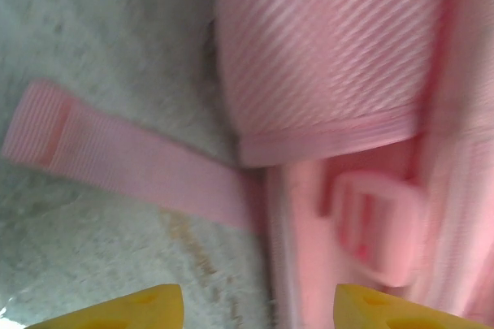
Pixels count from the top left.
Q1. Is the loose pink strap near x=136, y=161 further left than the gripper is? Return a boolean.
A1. True

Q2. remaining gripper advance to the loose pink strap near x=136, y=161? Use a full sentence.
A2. Along the gripper's pointing direction, the loose pink strap near x=136, y=161 lies ahead of the fingertips by 4.5 cm.

